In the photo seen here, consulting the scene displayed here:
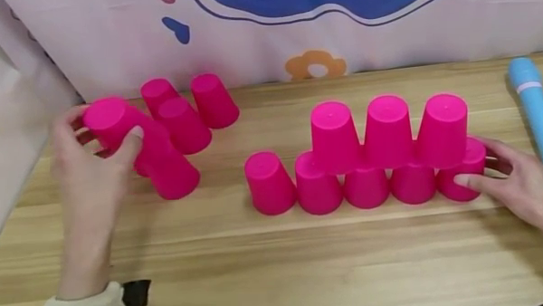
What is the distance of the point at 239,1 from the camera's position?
60.9 centimetres

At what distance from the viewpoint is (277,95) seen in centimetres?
73.2

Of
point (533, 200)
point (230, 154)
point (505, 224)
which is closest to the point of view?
point (533, 200)

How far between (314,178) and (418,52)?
0.35 meters

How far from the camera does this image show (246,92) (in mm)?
760

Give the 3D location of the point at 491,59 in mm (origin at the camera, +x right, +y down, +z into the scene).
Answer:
(380, -176, 696)

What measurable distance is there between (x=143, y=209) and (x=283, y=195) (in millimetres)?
200

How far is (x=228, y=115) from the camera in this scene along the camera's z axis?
69.4 centimetres

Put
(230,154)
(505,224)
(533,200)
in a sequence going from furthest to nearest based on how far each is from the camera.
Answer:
(230,154) > (505,224) > (533,200)

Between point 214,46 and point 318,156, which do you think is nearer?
point 318,156

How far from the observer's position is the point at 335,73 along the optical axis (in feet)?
2.40

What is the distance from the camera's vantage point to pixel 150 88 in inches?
26.21

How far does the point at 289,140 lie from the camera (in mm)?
652

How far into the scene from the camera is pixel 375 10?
2.014 ft

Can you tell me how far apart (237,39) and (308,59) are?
0.12 metres

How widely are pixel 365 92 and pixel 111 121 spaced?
1.297 ft

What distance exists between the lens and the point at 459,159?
487 millimetres

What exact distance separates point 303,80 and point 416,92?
19.5cm

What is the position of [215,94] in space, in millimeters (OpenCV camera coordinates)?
(-83, -98, 670)

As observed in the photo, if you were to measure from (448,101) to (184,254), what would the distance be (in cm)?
37.7

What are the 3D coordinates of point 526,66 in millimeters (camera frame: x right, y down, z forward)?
(396, -144, 618)

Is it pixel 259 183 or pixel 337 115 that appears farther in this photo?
pixel 259 183
